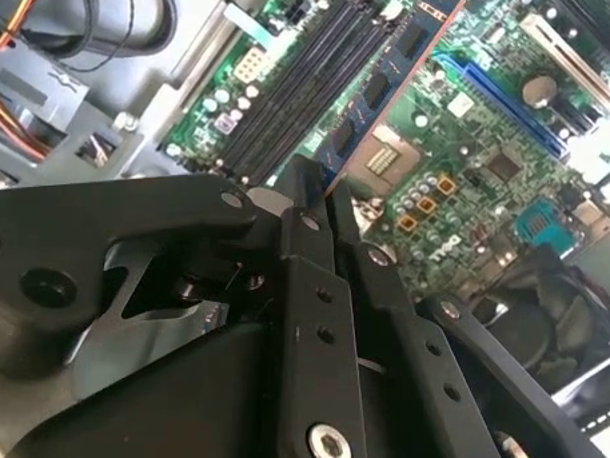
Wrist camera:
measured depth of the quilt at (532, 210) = Can't see any quilt
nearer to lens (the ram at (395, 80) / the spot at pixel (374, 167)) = The ram at (395, 80)
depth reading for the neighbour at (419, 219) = Not in frame
